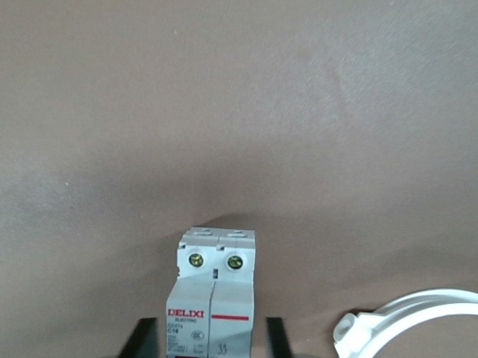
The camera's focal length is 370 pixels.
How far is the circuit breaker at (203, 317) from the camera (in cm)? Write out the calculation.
True size ≈ 3.6 cm
Opposite edges: (166, 315), (253, 321)
Apparent size = √((253 − 166)² + (321 − 315)²) = 87 px
Distance = focal length × true size / apparent size = 370 × 3.6 / 87 = 15.3 cm
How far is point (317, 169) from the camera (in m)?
0.200
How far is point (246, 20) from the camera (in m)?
0.189
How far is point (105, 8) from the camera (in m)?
0.191
